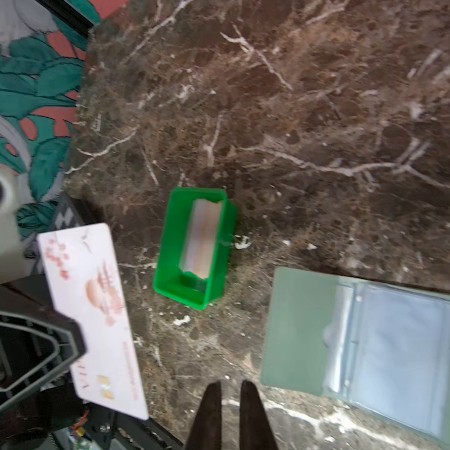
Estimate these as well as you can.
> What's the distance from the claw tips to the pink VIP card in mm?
80 mm.
